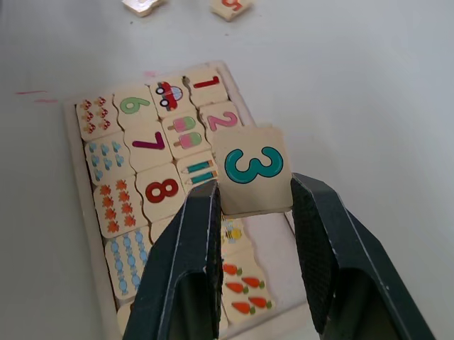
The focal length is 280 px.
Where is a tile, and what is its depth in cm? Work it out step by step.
Pixel: (158, 183)
Opposite edges: (143, 198), (182, 185)
Size in pixels = √((182 − 143)² + (198 − 185)²) = 41 px
Actual size ≈ 2.6 cm
Depth = focal length × actual size ÷ size in pixels = 280 × 2.6 ÷ 41 = 17.8 cm
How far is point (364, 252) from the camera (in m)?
0.061
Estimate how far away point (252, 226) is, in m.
0.175
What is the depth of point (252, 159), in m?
0.101
